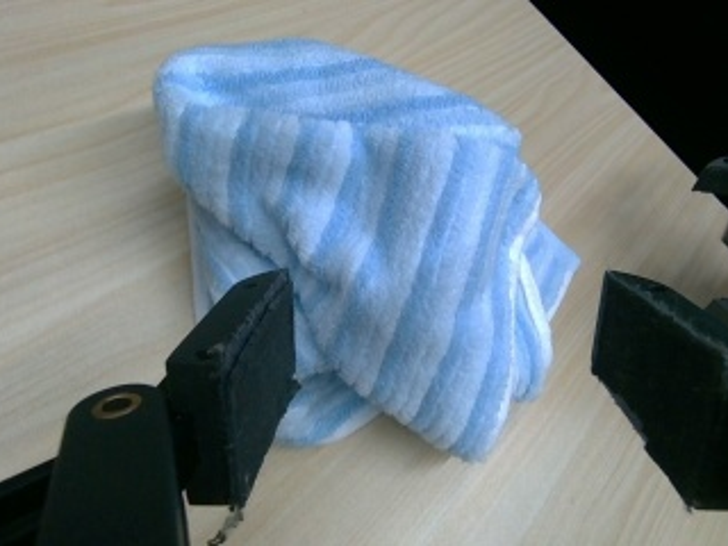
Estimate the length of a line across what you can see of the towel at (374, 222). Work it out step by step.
Actual span ≈ 14.2 cm
Edges: (342, 51), (414, 431)
Span in the image = √((414 − 342)² + (431 − 51)²) = 387 px
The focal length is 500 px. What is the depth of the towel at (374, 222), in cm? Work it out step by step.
Distance from the camera = focal length × actual span ÷ span in the image = 500 × 14.2 ÷ 387 = 18.3 cm
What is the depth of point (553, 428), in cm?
24.2
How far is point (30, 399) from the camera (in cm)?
16.3
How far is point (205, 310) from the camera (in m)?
0.191
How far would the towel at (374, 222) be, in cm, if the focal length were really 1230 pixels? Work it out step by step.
Distance from the camera = focal length × actual span ÷ span in the image = 1230 × 14.2 ÷ 387 = 45.1 cm
